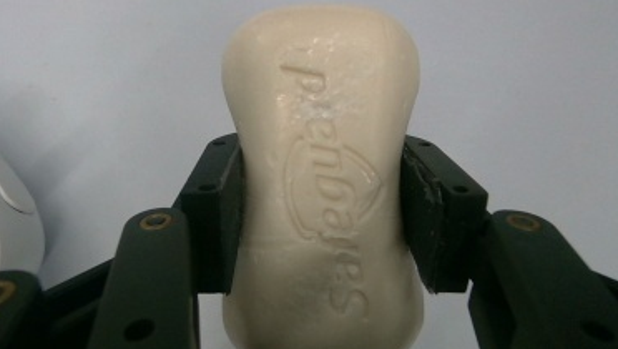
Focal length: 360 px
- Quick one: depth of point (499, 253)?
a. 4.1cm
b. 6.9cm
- b
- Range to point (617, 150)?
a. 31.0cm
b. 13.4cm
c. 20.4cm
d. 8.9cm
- c
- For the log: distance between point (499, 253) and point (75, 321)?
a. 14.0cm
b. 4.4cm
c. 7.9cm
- c
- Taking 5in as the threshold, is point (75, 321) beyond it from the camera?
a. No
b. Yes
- a
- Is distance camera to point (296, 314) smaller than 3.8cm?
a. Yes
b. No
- b
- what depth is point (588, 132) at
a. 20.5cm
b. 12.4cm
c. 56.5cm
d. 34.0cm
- a
